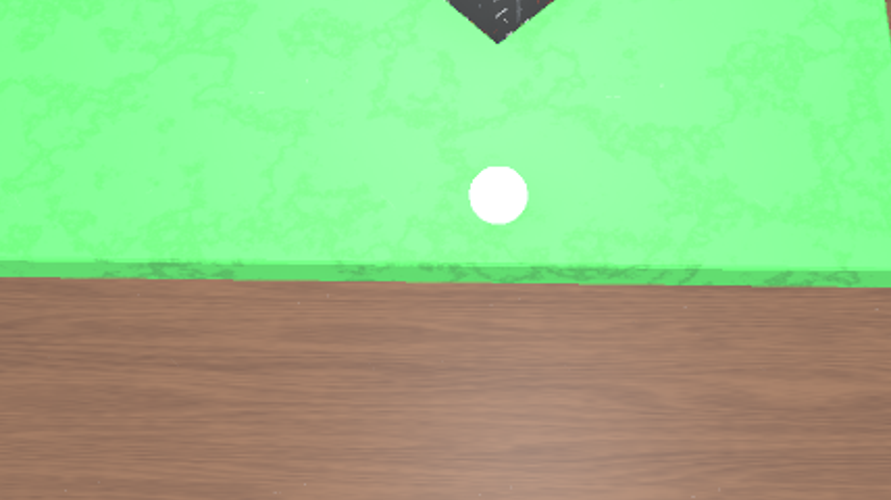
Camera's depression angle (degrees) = 63
